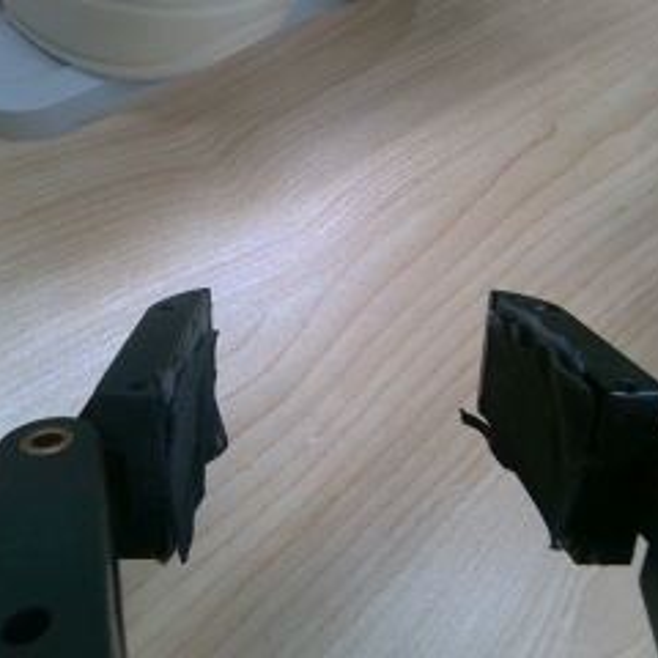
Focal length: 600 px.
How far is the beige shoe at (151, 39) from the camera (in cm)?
16.1
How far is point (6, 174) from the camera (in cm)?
15.8
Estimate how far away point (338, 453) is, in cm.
16.2
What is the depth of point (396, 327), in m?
0.18
